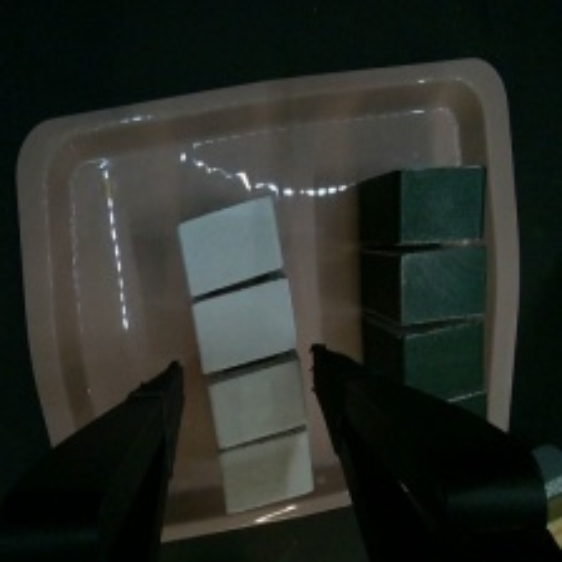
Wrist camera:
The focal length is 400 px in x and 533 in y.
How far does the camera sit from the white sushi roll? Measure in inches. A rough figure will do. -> 6in
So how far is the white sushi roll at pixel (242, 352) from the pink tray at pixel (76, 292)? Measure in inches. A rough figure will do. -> 3in
